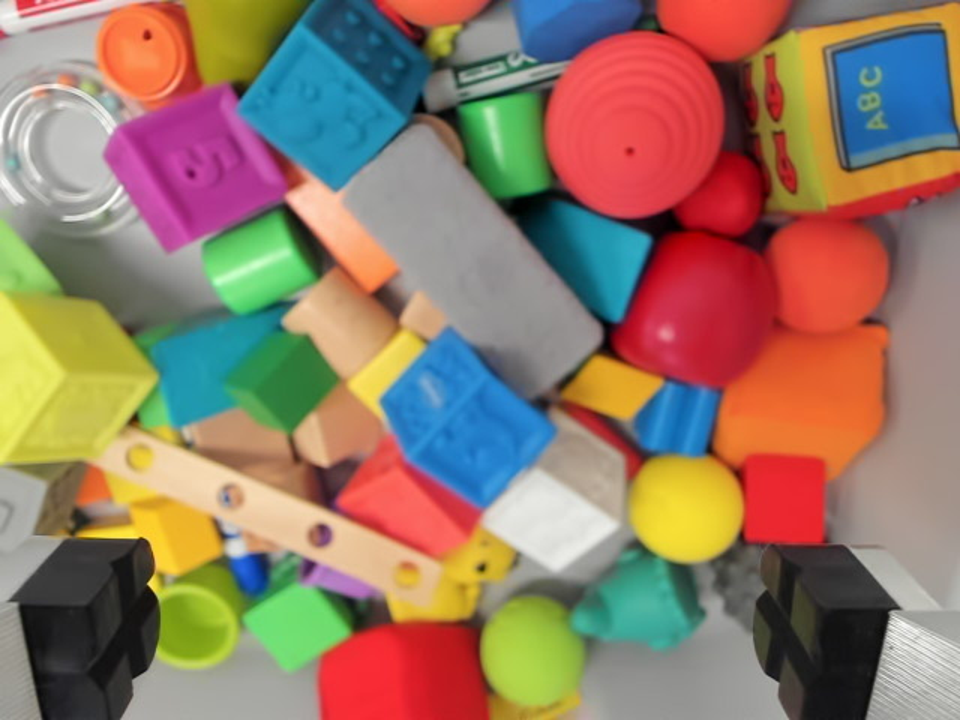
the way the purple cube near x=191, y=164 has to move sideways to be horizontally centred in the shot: right.
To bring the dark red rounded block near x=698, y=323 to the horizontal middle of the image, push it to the left.
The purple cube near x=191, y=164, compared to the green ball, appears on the left side in the image.
